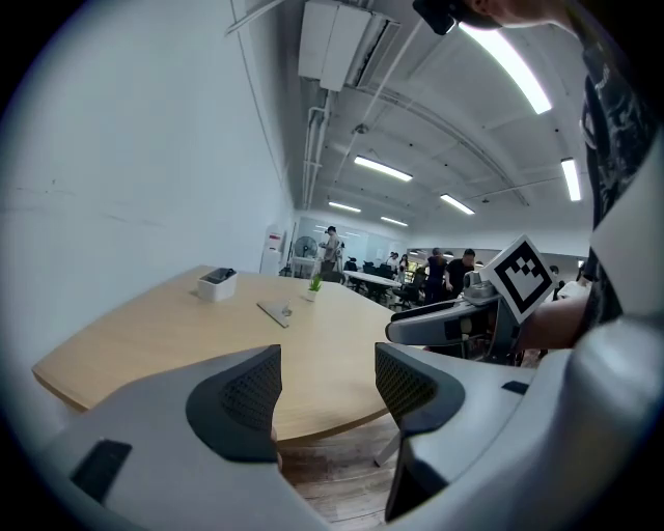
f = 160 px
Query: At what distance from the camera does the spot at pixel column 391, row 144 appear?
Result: Approx. 2.884 m
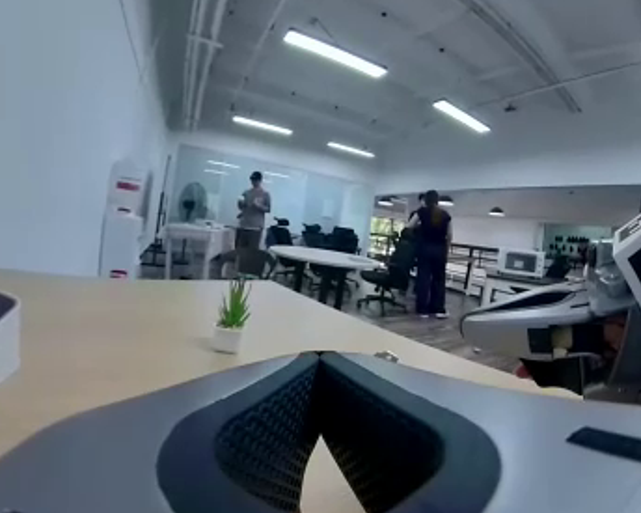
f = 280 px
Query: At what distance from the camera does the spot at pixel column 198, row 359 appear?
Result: Approx. 0.426 m
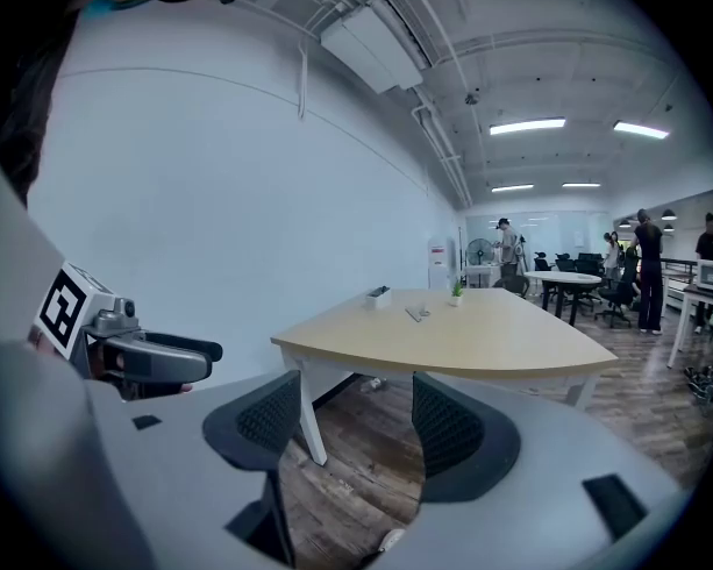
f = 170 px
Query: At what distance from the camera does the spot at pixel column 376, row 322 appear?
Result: Approx. 0.664 m
